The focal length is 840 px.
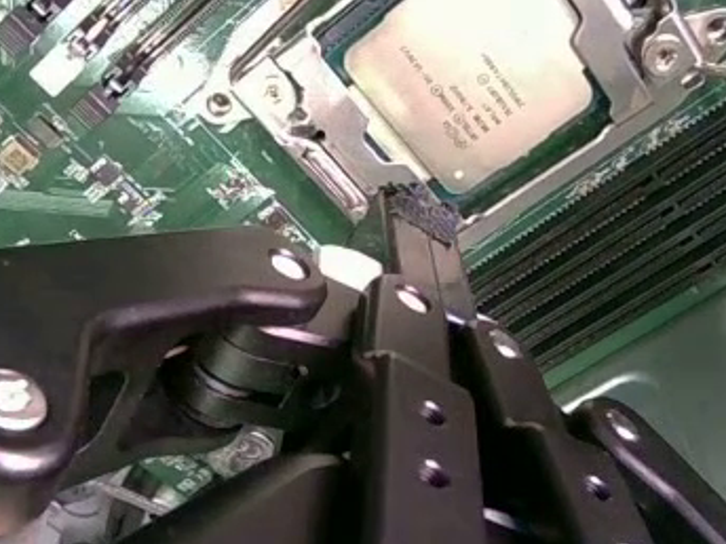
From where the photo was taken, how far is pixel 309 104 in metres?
0.18

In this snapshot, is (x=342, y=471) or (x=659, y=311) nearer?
(x=342, y=471)

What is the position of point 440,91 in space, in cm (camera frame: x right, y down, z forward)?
(1.6, -3.8, 17.8)

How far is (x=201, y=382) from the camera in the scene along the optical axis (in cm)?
10.8

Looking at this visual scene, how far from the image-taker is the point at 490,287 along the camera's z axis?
0.698 ft

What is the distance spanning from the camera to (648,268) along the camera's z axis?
212mm

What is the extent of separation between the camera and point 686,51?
17.9 cm

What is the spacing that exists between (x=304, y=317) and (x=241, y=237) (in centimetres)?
1.4

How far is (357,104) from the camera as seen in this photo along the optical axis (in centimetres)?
18.1

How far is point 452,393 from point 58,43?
4.79 inches

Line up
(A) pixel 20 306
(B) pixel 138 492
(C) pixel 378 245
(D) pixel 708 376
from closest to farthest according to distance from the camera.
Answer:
(A) pixel 20 306
(C) pixel 378 245
(D) pixel 708 376
(B) pixel 138 492

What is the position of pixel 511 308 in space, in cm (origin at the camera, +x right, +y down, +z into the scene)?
(3.8, 1.0, 21.7)

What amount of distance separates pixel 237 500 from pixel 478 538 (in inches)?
0.91

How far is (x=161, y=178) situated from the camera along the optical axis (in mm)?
196

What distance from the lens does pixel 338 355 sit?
0.366ft

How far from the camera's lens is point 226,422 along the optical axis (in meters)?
0.11

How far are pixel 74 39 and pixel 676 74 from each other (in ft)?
0.41

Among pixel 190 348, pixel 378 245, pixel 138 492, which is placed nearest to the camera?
pixel 190 348

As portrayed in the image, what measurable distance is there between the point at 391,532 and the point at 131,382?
0.127 feet

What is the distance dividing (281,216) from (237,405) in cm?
9.7

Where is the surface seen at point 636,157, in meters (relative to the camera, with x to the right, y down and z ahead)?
(0.064, -0.027, 0.197)

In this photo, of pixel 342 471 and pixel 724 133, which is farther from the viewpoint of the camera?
pixel 724 133

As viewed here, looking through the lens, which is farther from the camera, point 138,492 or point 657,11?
point 138,492
